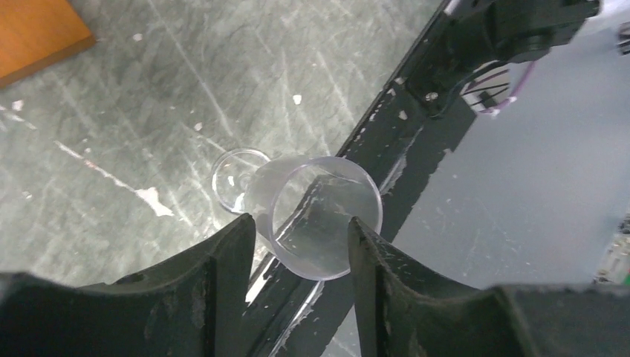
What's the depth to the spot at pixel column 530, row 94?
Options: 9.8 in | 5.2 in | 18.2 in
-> 18.2 in
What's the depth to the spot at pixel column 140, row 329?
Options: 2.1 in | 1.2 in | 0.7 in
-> 2.1 in
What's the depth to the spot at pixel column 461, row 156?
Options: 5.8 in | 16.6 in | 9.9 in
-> 16.6 in
